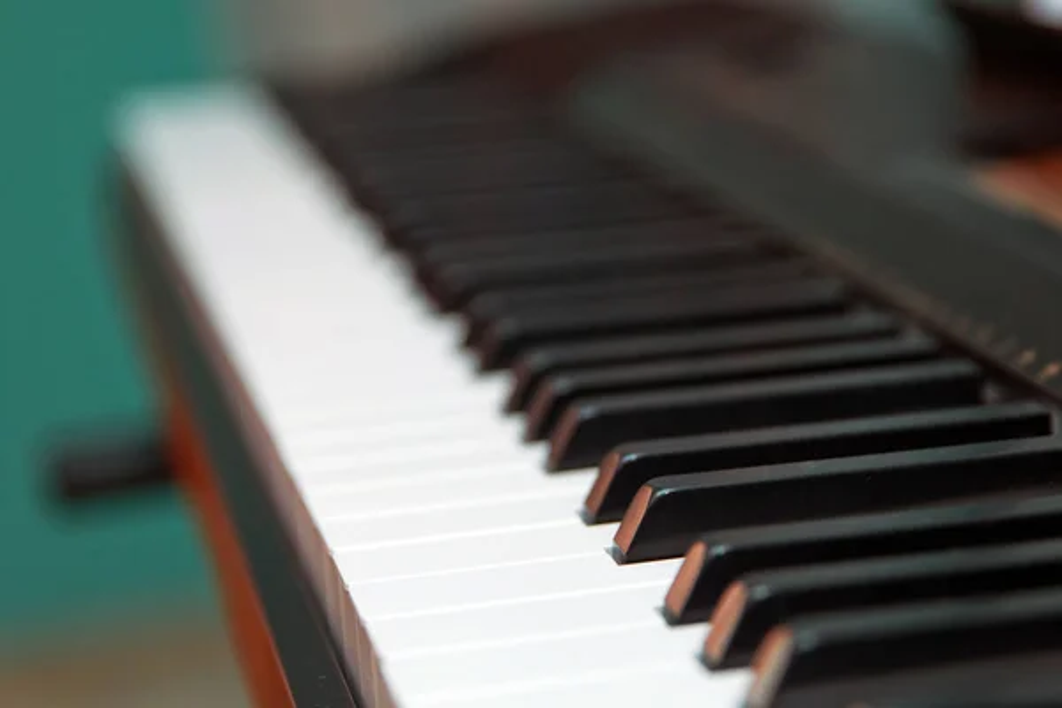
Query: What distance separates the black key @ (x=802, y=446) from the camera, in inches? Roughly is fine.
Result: 19 in
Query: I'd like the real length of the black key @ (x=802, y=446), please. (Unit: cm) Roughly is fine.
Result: 9 cm
